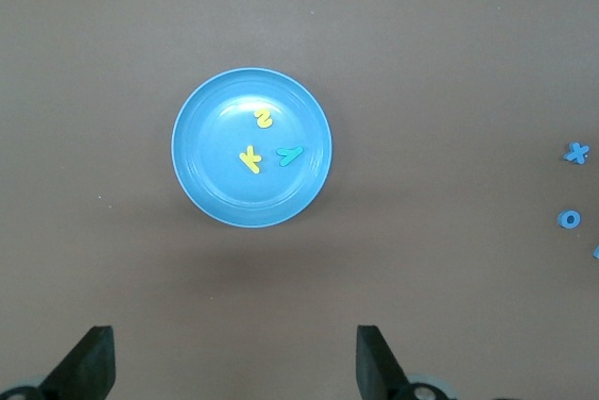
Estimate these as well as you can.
Operator: 110 mm of clearance, enough for the blue plate at (206, 185)? Answer in JSON.
Robot: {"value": false}
Operator: Checking: how far is the blue plate at (206, 185) from my camera right now (mm)? Answer in JSON.
Robot: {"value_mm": 525}
